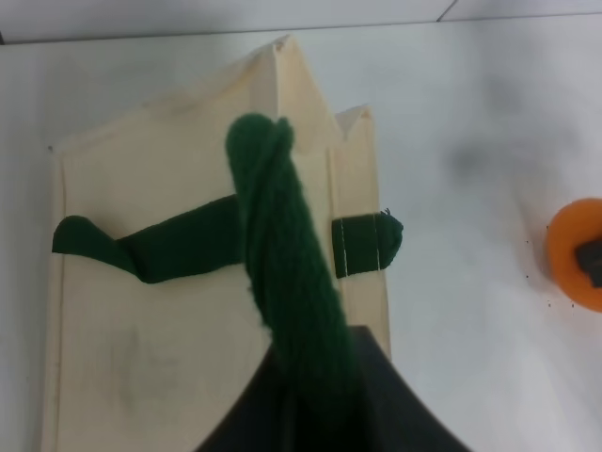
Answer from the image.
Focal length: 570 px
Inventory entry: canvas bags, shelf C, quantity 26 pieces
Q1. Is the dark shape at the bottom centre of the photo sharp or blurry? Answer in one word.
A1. Blurry

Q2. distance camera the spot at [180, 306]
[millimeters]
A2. 394

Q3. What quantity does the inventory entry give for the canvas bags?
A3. 26 pieces

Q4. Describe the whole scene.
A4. A beige, bag-like item with dark green strips lies on a pale grey surface. A dark green shape reaches up from the bottom centre in front of it, getting darker and blurrier towards the bottom. A round orange object with a black part is partly in view at the right edge.

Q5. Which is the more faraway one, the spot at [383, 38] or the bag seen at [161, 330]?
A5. spot at [383, 38]

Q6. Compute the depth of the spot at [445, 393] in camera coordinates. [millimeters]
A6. 512

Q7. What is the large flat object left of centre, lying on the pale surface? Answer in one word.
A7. Bag

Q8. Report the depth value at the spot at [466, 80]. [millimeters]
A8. 572

